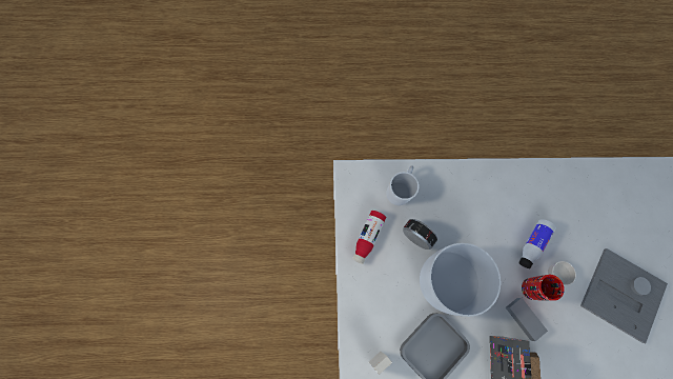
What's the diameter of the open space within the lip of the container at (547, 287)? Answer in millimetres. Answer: 51 millimeters
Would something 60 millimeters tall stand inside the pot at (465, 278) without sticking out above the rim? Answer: yes
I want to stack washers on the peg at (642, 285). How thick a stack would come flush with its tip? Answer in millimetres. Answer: 12 millimeters
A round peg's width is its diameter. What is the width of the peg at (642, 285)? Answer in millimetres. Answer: 44 millimeters
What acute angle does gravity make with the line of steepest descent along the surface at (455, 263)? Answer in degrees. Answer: 90°
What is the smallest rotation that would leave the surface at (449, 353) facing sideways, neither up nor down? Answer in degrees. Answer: 90°
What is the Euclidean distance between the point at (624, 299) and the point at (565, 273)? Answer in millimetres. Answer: 158 millimeters
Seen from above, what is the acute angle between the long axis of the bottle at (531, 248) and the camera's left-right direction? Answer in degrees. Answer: 55°
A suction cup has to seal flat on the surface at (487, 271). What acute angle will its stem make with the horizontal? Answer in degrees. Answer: 2°
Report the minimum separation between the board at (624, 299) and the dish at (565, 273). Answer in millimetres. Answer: 49 millimeters
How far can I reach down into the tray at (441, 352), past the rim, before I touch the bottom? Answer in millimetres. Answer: 22 millimeters
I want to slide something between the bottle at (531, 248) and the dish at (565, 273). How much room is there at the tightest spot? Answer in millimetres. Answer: 40 millimeters
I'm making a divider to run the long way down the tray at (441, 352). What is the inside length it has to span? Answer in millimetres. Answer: 128 millimeters
